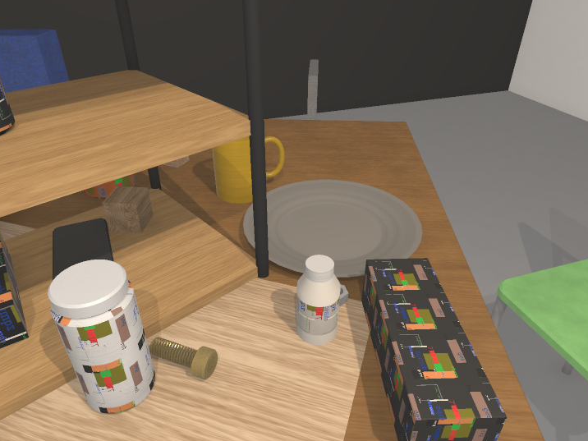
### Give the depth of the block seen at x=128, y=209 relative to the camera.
That's 0.626 meters.

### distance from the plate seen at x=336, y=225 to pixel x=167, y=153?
Close to 0.338 meters.

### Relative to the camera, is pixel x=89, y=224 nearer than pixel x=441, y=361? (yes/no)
No.

